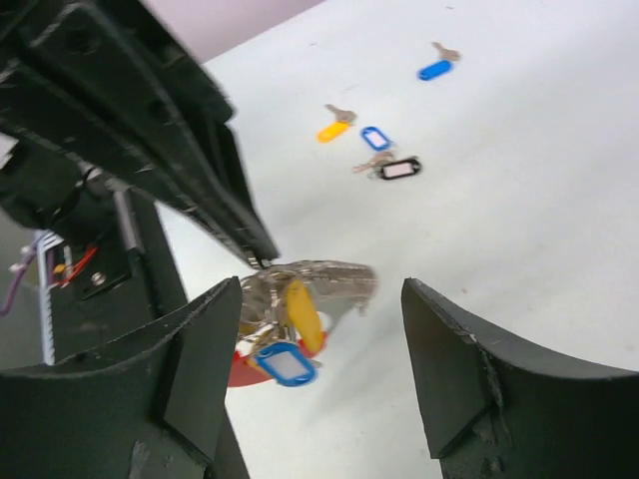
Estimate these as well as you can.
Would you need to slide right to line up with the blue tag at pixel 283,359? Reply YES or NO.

NO

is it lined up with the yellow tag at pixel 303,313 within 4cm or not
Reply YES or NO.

NO

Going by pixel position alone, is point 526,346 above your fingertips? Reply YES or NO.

NO

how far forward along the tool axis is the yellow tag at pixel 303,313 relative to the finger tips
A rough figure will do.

0.02m

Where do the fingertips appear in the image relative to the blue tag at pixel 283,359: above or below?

above

